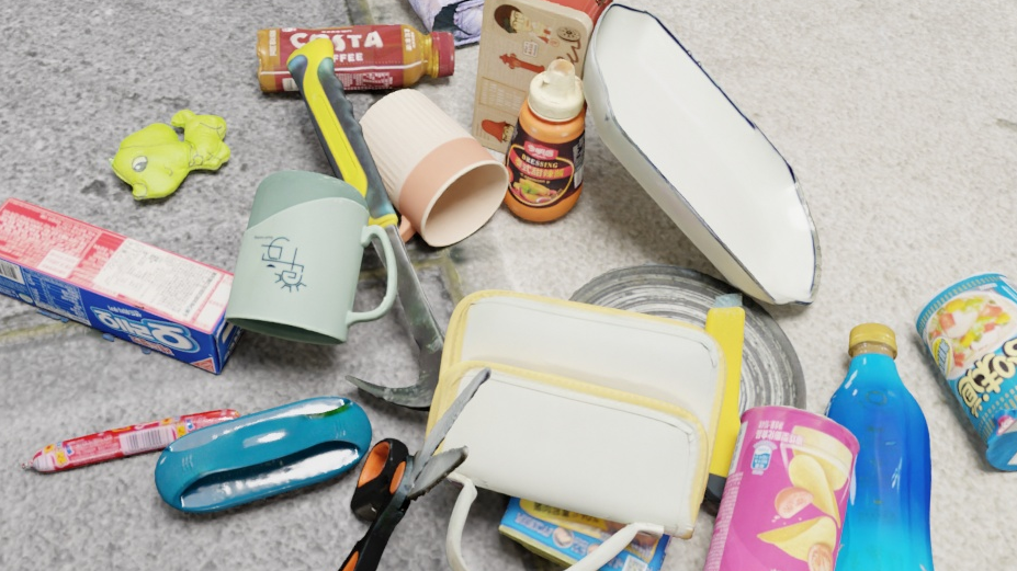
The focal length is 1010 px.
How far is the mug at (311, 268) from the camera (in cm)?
69.0
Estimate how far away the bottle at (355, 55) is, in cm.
90.2
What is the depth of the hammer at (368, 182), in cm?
74.9
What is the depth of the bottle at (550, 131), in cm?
77.4
